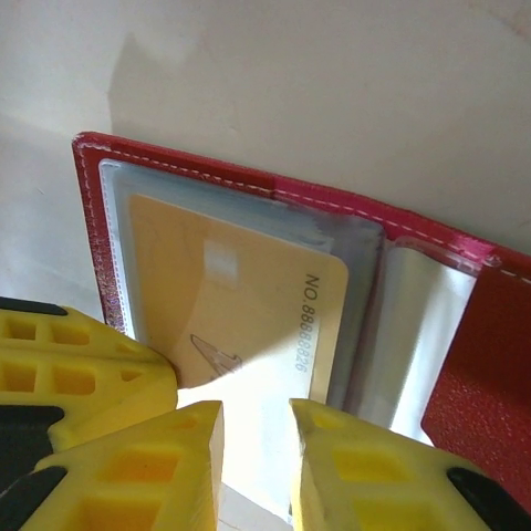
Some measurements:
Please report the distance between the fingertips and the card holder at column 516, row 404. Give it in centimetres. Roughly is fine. 5 cm.
